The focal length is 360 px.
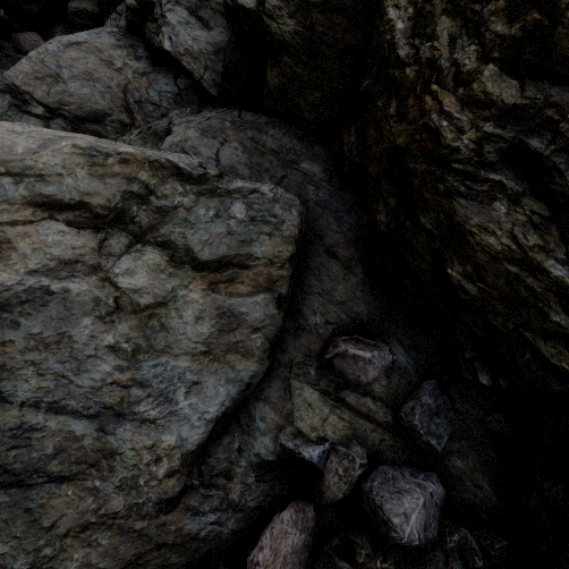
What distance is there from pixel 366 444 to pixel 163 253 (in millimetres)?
2542

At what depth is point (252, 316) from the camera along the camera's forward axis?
342 cm

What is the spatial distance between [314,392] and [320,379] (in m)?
0.14

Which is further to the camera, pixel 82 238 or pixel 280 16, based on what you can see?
pixel 280 16

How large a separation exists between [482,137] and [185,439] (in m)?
3.27

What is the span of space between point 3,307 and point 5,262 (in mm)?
303

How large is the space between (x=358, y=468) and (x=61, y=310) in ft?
8.96

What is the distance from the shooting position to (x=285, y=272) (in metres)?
3.60

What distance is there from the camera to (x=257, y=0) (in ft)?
13.6

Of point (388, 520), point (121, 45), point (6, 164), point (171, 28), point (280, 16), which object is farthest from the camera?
point (121, 45)

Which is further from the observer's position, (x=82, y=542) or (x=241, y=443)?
(x=241, y=443)

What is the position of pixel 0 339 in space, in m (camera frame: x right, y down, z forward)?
(-1.90, 0.35, 2.58)

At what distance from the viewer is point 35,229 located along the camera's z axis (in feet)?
8.66

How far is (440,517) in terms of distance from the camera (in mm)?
3335

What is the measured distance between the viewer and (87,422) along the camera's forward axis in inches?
112

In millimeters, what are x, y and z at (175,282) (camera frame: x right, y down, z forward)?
(-902, -29, 3084)

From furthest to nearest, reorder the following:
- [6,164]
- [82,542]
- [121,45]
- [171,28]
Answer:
[121,45]
[171,28]
[82,542]
[6,164]

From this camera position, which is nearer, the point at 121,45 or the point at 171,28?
the point at 171,28

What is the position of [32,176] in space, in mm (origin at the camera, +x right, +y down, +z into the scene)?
(-1794, -785, 2631)

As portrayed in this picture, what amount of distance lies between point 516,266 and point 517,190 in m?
0.59

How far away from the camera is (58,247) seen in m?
2.68

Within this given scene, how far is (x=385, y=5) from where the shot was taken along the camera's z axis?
341 cm

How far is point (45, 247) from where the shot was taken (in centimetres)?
265
